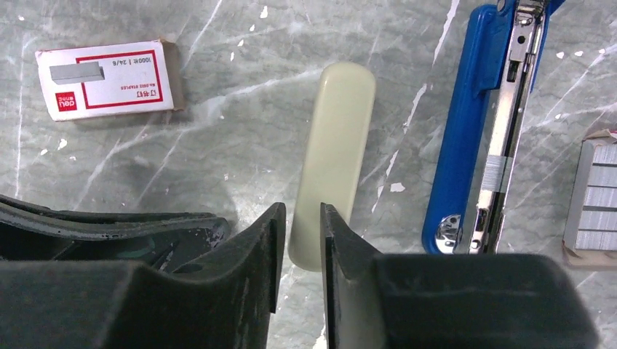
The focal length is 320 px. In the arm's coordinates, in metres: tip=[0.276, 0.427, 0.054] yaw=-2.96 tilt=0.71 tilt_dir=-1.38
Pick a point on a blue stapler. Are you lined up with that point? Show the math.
Blue stapler: pixel (508, 25)
Going straight down, the gripper lands at: (302, 208)
Offset right in the image ≈ 0.102 m
Offset up in the image ≈ 0.089 m
Image right, in the arm's axes = (cos(yaw), sin(yaw)) = (cos(-2.96), sin(-2.96)) = (-0.984, -0.181)
Image up, in the arm's axes = (-sin(yaw), cos(yaw)) = (0.181, -0.984)
Move = offset right × image right + offset up × image up = 0.102 × (-0.984, -0.181) + 0.089 × (0.181, -0.984) = (-0.084, -0.106) m
Goal = tip + move = (0.276, 0.427) + (-0.084, -0.106) = (0.192, 0.321) m
Length of the move = √((-0.084)² + (-0.106)²) = 0.135 m
Lined up (within 0.02 m)? 0.135 ≥ 0.02, so no
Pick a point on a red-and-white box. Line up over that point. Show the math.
Red-and-white box: pixel (135, 86)
Going straight down, the gripper lands at: (302, 208)
Offset right in the image ≈ -0.090 m
Offset up in the image ≈ 0.061 m
Image right, in the arm's axes = (cos(yaw), sin(yaw)) = (cos(-2.96), sin(-2.96)) = (-0.984, -0.181)
Image up, in the arm's axes = (-sin(yaw), cos(yaw)) = (0.181, -0.984)
Move = offset right × image right + offset up × image up = -0.090 × (-0.984, -0.181) + 0.061 × (0.181, -0.984) = (0.100, -0.044) m
Goal = tip + move = (0.276, 0.427) + (0.100, -0.044) = (0.376, 0.383) m
Length of the move = √(0.100² + (-0.044)²) = 0.109 m
Lined up before moving (within 0.02 m)? 0.109 ≥ 0.02, so no
